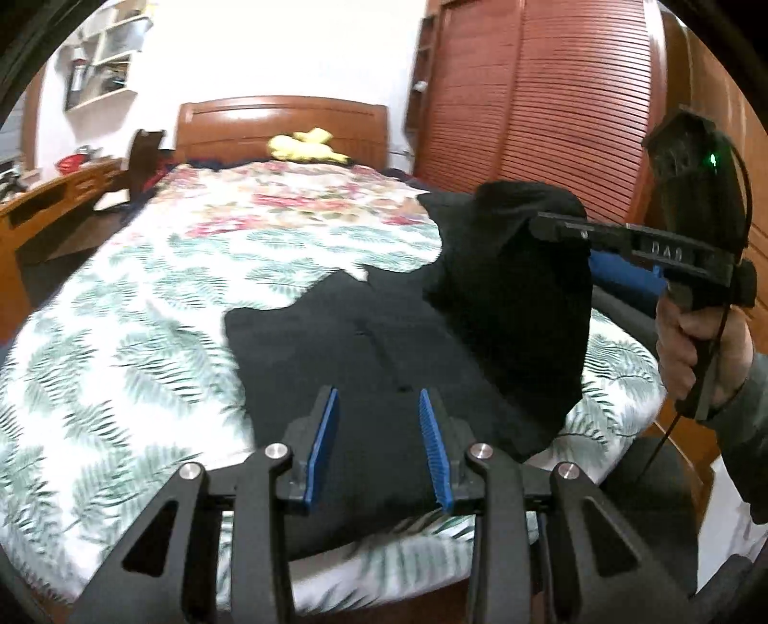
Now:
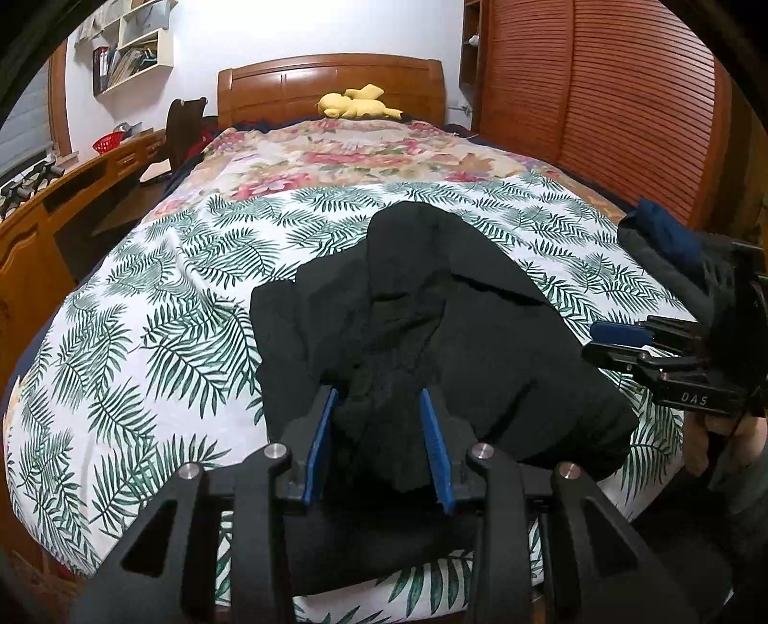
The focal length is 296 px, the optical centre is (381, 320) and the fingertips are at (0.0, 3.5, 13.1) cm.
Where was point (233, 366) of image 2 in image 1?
[202, 381]
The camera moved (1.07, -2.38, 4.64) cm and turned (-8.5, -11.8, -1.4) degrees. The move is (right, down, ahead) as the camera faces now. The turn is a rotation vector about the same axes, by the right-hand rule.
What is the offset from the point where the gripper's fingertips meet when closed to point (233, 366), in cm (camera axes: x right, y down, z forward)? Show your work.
Same point in image 1: (202, 381)
Lens distortion: too large to triangulate
Estimated depth ≈ 24.3 cm
Right of the camera ≈ -13.4 cm
Down from the camera ≈ 4.2 cm
Offset = (right, down, depth) - fingertips = (-13.4, 4.2, 24.3) - (0.0, 3.5, 13.1) = (-13.4, 0.7, 11.2) cm
Is that point where the fingertips would close? no
